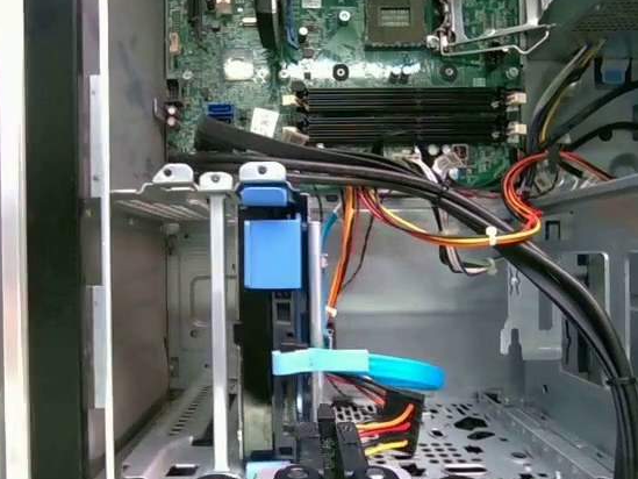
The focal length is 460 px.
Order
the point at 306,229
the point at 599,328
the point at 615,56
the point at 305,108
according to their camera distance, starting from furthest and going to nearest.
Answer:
the point at 615,56 > the point at 305,108 > the point at 599,328 > the point at 306,229

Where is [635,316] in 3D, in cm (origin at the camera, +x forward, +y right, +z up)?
(28.2, 19.2, -4.7)

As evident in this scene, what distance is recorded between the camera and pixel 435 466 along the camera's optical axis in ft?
0.73

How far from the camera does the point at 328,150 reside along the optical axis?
0.25m

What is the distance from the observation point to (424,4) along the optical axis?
325 mm

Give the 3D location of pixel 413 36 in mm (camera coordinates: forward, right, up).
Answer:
(324, 65, 139)

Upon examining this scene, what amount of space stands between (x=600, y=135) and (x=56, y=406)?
0.37 meters

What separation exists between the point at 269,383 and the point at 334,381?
0.15 metres

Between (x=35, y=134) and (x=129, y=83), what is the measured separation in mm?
106

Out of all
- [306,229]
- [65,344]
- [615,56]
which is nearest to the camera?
[65,344]

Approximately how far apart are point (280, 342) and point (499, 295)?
0.22 m

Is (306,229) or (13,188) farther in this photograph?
(13,188)

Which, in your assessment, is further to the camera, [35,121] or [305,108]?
[305,108]

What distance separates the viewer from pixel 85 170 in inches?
6.37

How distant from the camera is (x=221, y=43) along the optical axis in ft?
1.05

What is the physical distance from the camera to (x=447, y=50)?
0.32 m

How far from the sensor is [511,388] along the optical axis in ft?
1.10

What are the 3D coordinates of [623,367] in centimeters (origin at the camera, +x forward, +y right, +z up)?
(20.0, 13.2, -5.6)

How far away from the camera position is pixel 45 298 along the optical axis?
15.4 centimetres

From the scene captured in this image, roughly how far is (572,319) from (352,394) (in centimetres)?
15.9

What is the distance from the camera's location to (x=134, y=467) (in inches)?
6.97

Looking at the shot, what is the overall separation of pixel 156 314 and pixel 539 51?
314 millimetres

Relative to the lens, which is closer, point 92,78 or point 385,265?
point 92,78
